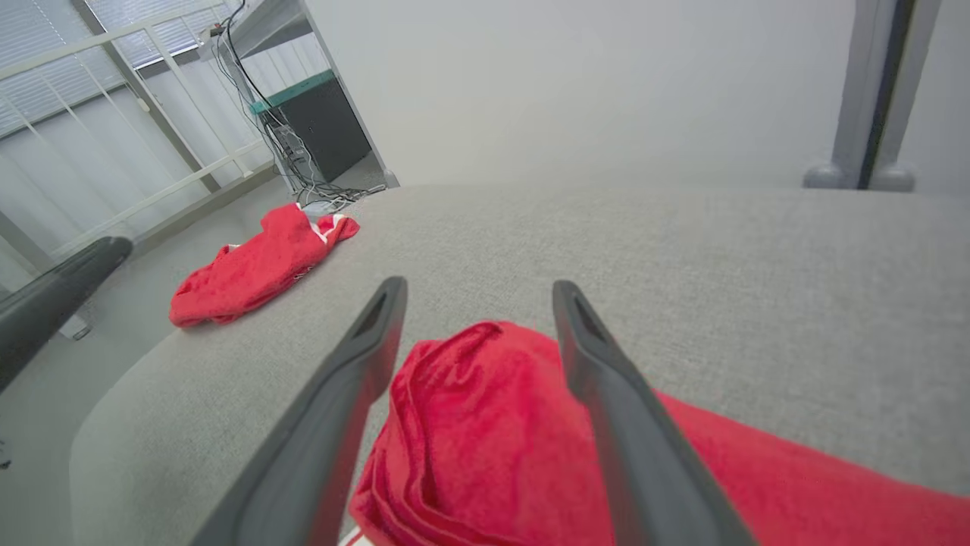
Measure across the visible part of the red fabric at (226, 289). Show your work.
Physical span: about 17.5 cm
Endpoints: (179, 326), (312, 223)
Span in pixels = sqrt((312 - 179)^2 + (326 - 223)^2) = 168 px
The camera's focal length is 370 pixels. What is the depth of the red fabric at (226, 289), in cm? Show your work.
Depth = focal length * physical span / span in pixels = 370 * 17.5 / 168 = 38.5 cm
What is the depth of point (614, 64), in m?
0.533
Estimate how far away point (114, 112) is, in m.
2.121
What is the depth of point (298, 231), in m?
0.398
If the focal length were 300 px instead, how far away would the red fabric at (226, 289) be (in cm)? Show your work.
Depth = focal length * physical span / span in pixels = 300 * 17.5 / 168 = 31.2 cm
